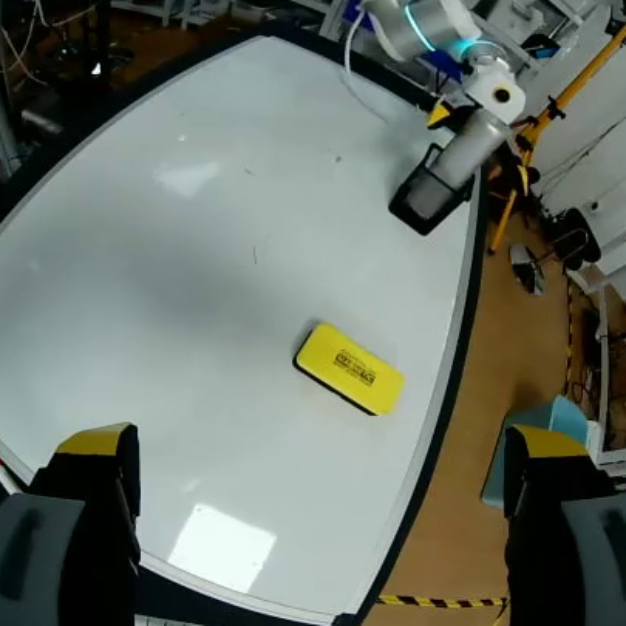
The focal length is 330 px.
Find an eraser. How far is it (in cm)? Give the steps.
Pixel: (348, 370)
Endpoints: (336, 393), (366, 349)
Apparent size = √((366 - 336)² + (393 - 349)²) = 53 px
Actual size ≈ 5.3 cm
Distance from the camera = focal length × actual size / apparent size = 330 × 5.3 / 53 = 33.0 cm
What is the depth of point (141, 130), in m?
0.373
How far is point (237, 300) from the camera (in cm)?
32.9
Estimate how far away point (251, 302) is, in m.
0.334
